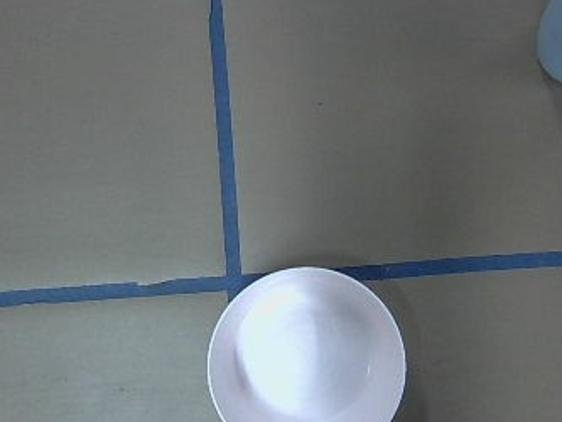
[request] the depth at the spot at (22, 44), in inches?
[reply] 20.6
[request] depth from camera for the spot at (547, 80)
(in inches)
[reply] 20.2
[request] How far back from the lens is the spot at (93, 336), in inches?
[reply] 20.3
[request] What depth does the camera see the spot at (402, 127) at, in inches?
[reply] 20.3
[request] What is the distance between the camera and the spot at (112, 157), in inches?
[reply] 20.5
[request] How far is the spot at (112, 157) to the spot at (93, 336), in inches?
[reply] 4.7
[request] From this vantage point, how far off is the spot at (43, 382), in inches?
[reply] 20.4
